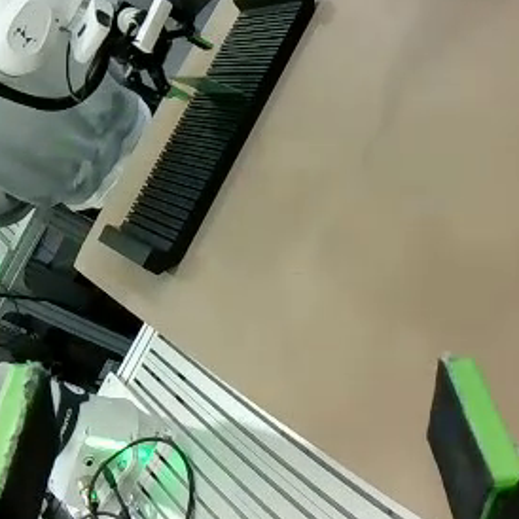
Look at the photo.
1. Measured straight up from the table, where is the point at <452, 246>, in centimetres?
0.0 centimetres
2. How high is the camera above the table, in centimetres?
47.4 centimetres
